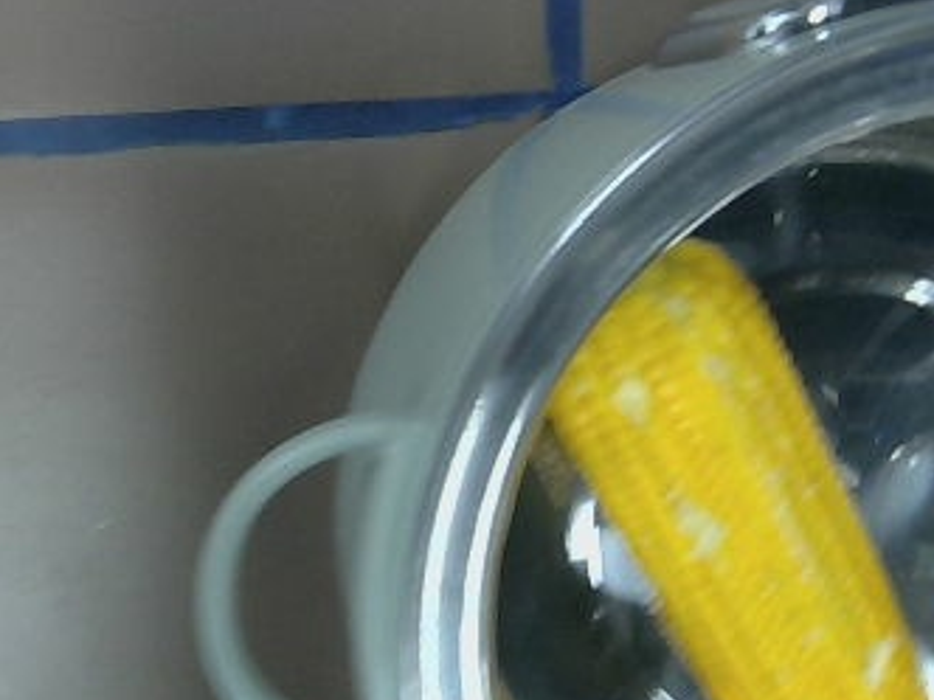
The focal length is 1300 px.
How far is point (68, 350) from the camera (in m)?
0.382
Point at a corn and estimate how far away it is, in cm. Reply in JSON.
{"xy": [679, 403], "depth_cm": 31.4}
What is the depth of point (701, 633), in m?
0.330
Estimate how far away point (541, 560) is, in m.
0.369
